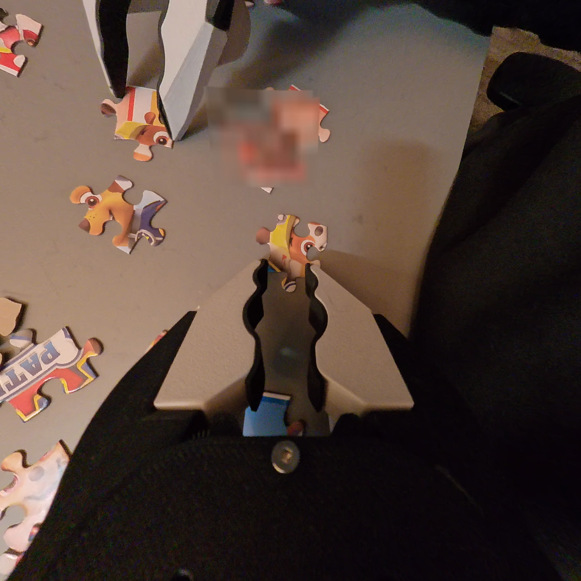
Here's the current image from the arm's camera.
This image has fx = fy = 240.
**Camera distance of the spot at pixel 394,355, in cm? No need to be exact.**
8 centimeters.

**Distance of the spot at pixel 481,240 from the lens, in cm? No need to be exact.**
14 centimeters.

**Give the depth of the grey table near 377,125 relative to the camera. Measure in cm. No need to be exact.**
18 centimeters.

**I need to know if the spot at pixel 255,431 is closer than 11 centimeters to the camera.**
No.

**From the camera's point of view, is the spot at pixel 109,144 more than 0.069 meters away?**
Yes.

